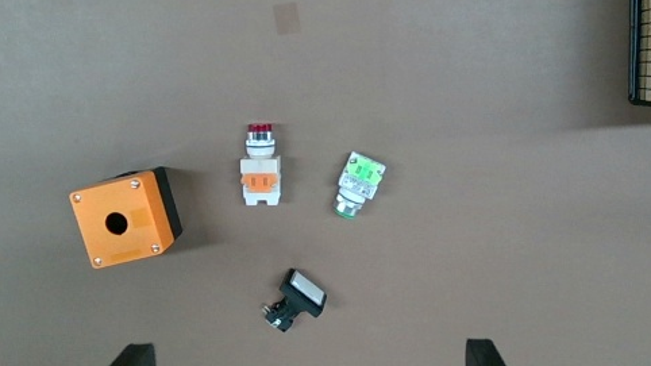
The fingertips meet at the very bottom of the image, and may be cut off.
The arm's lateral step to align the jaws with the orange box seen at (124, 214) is 200mm to the left.
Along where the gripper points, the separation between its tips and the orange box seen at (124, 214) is 326mm.
